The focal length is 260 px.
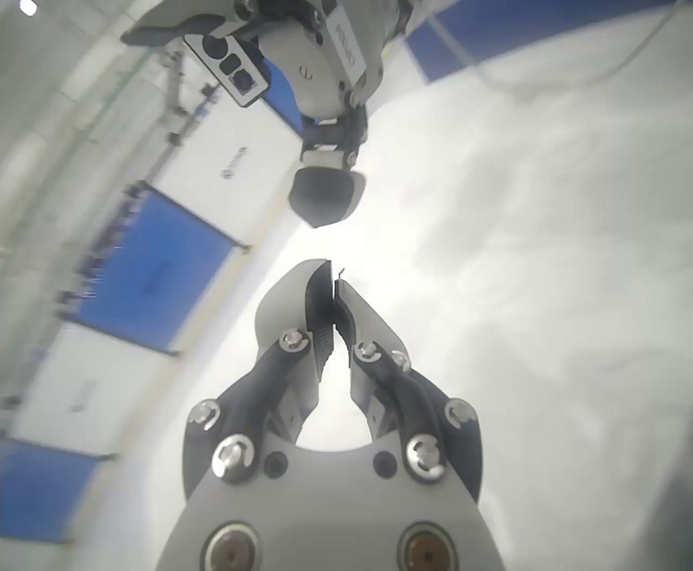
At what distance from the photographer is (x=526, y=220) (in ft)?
0.781

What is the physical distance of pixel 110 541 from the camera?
6.525 ft

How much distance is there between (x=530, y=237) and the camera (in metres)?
0.228

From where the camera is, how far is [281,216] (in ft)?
9.148

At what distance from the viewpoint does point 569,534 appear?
0.426ft

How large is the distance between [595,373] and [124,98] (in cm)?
523.3

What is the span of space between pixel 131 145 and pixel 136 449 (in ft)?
12.974

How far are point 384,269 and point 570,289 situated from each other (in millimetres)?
192

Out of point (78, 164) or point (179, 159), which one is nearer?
point (179, 159)

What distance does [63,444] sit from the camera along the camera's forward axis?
251.7 centimetres

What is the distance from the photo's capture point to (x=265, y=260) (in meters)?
2.491

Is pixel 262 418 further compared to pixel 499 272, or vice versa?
pixel 499 272

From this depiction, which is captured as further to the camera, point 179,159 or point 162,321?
point 162,321

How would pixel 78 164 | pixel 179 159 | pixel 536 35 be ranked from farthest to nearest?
1. pixel 78 164
2. pixel 179 159
3. pixel 536 35

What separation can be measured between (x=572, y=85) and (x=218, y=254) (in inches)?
122.03

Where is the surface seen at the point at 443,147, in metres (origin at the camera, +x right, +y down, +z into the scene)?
(0.158, -0.204, 0.377)

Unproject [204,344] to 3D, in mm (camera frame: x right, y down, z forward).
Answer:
(-1295, 583, 2529)

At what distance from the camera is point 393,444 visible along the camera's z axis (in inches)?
2.52

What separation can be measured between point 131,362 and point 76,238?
88.14 inches

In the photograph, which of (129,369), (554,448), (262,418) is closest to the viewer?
(262,418)

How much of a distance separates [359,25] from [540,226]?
215 millimetres

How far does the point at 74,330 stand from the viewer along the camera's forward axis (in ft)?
7.738

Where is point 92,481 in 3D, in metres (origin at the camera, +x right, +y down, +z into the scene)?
(-2.872, 2.309, 2.752)
